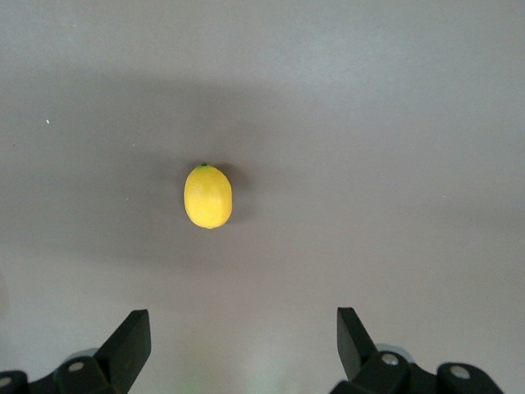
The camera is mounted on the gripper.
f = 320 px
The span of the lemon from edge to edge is 61 mm.
